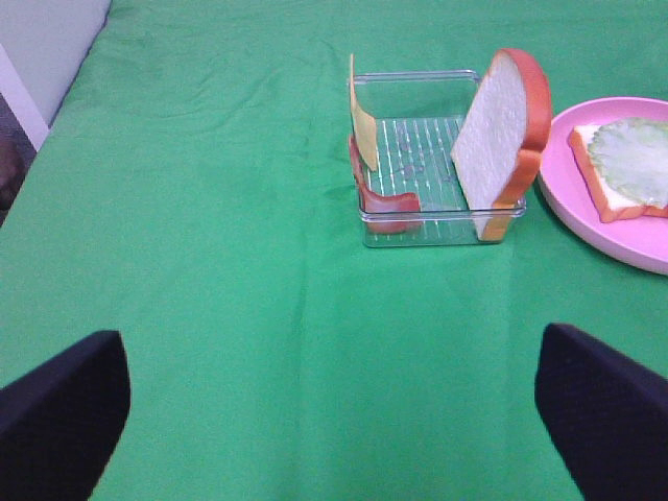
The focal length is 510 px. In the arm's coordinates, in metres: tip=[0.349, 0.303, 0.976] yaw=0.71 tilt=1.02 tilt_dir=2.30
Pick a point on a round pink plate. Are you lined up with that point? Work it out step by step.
Round pink plate: at (637, 242)
Spot straight below the gripper: below the image
Error right in the image ≈ 0.259 m
Error up in the image ≈ 0.210 m
Image right, in the arm's axes = (cos(yaw), sin(yaw)) = (cos(0.71), sin(0.71)) = (0.758, 0.652)
Image up, in the arm's axes = (-sin(yaw), cos(yaw)) = (-0.652, 0.758)
Move = error right * image right + error up * image up = 0.259 * (0.758, 0.652) + 0.210 * (-0.652, 0.758) = (0.059, 0.328) m
Goal = tip + move = (0.349, 0.303) + (0.059, 0.328) = (0.408, 0.631) m
Distance to move = sqrt(0.059^2 + 0.328^2) = 0.333 m
Lined up (within 0.02 m)? 0.333 >= 0.02, so no
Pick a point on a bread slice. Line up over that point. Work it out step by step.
Bread slice: at (502, 140)
Spot straight below the gripper: below the image
Error right in the image ≈ 0.132 m
Error up in the image ≈ 0.249 m
Image right, in the arm's axes = (cos(yaw), sin(yaw)) = (cos(0.71), sin(0.71)) = (0.758, 0.652)
Image up, in the arm's axes = (-sin(yaw), cos(yaw)) = (-0.652, 0.758)
Move = error right * image right + error up * image up = 0.132 * (0.758, 0.652) + 0.249 * (-0.652, 0.758) = (-0.062, 0.275) m
Goal = tip + move = (0.349, 0.303) + (-0.062, 0.275) = (0.287, 0.578) m
Distance to move = sqrt((-0.062)^2 + 0.275^2) = 0.282 m
Already lined up (within 0.02 m)? 0.282 >= 0.02, so no
